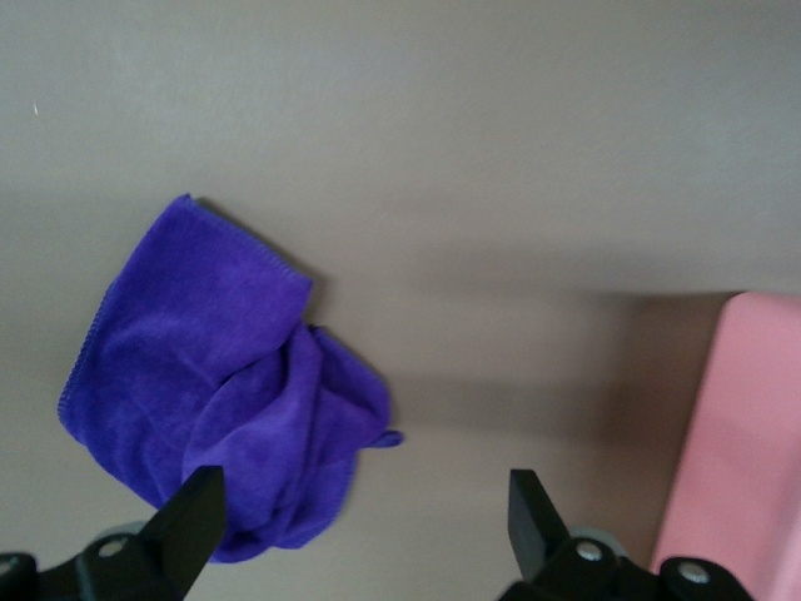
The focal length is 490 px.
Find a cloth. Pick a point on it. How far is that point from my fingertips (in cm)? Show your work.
Where the fingertips would meet: pixel (371, 478), depth ~ 16.4 cm
Cloth: pixel (202, 368), depth ~ 29.1 cm
Ahead = object depth - fingertip depth = 29.1 - 16.4 = 12.7 cm
Right of the fingertips ~ -11.1 cm
Down from the fingertips ~ -2.0 cm
Distance = sqrt(ahead**2 + right**2 + down**2) = sqrt(12.7**2 + (-11.1)**2 + (-2.0)**2) = 17.0 cm
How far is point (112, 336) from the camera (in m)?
0.298
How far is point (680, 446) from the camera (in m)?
0.307
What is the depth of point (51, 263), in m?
0.291
